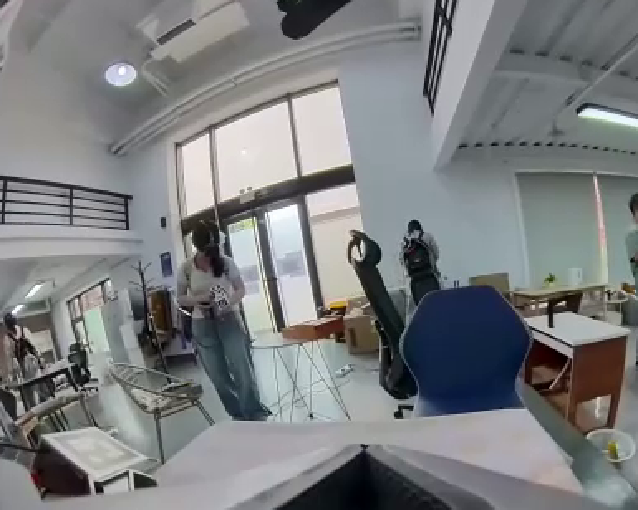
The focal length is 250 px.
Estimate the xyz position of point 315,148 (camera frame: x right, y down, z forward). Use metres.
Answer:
(-0.089, -1.780, 4.244)

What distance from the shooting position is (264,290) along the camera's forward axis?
4.356 m

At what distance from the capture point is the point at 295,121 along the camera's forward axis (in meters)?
4.379

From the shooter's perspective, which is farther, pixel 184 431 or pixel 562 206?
pixel 562 206

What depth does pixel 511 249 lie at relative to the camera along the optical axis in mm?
3004

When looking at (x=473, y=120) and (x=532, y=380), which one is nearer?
(x=532, y=380)

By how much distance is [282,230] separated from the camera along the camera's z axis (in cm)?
434.7

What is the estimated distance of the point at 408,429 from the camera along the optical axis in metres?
0.311

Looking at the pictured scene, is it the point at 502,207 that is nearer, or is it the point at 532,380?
the point at 532,380

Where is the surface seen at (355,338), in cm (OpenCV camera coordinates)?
(42.9, 101.2, 290.9)

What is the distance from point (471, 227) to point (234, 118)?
453.3 centimetres

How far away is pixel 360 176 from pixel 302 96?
1.963m

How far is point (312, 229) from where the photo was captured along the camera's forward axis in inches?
166.63

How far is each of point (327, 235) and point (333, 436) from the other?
3871mm

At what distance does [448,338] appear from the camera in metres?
0.744

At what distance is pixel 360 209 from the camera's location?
3742 millimetres

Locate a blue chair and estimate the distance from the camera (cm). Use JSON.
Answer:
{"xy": [464, 353], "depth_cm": 70.3}

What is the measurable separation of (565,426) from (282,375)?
8.495 feet
